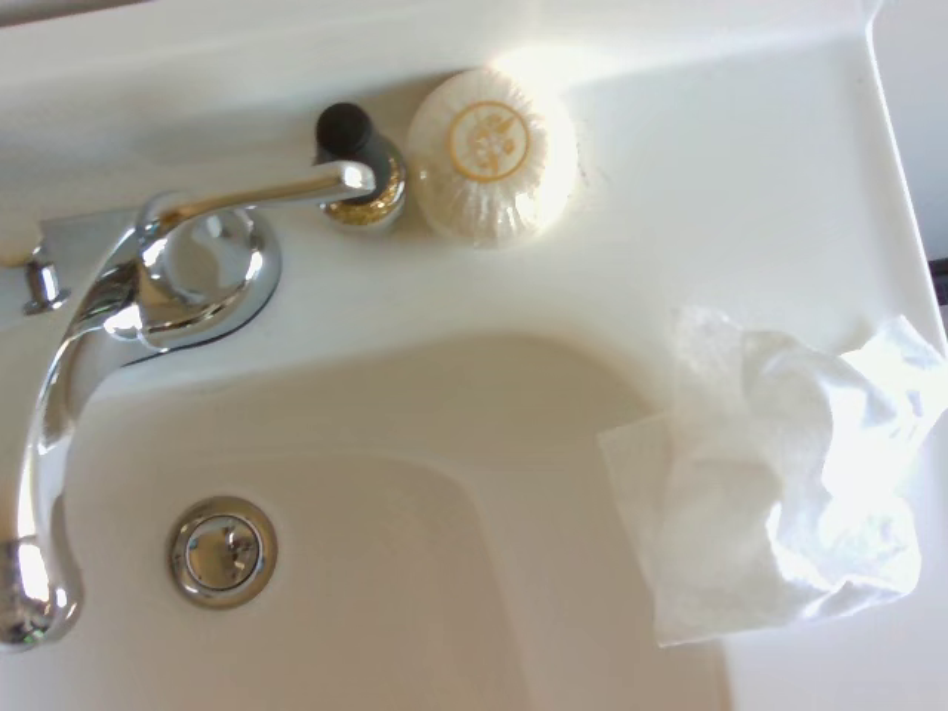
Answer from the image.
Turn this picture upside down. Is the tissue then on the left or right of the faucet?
left
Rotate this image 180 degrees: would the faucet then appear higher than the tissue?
no
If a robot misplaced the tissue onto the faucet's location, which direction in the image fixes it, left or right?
right
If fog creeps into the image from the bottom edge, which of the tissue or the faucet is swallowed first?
the tissue
